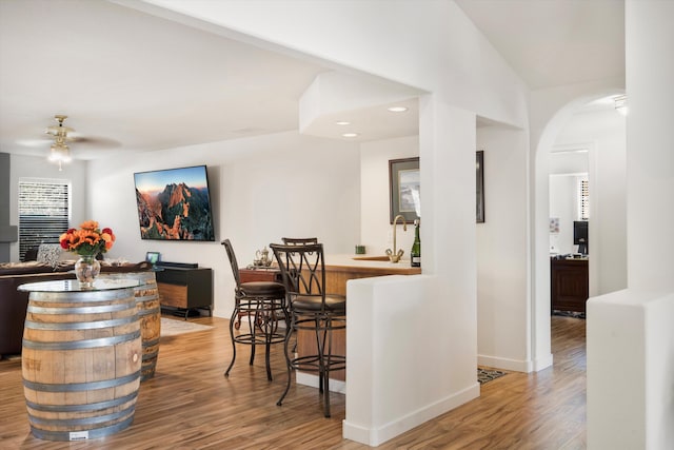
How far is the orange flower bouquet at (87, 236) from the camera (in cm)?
407.8
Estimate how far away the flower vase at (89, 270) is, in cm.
398.2
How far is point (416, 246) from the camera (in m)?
4.648
